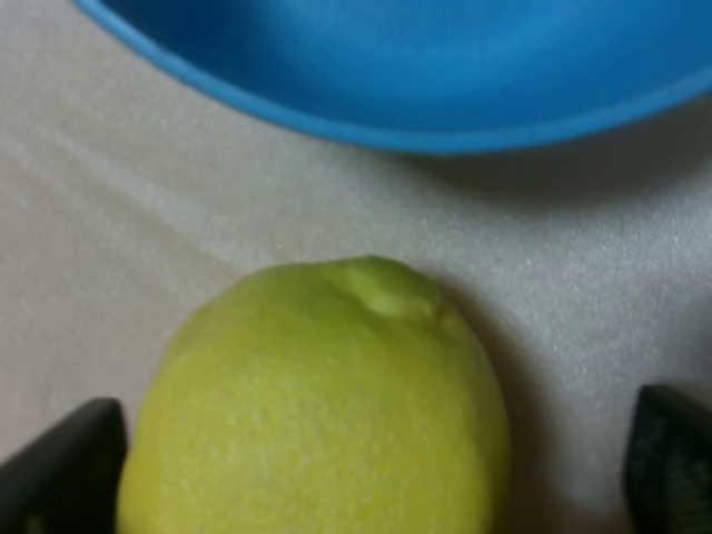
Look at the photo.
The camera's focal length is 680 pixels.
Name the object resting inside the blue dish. No object can be seen inside the visible part of the blue dish.
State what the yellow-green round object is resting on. A pale, greyish-beige surface
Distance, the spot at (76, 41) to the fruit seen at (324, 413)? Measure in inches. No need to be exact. 3
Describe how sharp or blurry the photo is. Somewhat blurry and soft
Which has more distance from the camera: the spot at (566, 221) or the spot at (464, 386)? spot at (566, 221)
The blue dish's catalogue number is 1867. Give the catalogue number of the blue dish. The blue dish's catalogue number is 1867.
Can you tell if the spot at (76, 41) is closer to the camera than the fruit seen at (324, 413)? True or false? false
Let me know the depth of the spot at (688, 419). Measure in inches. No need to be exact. 4
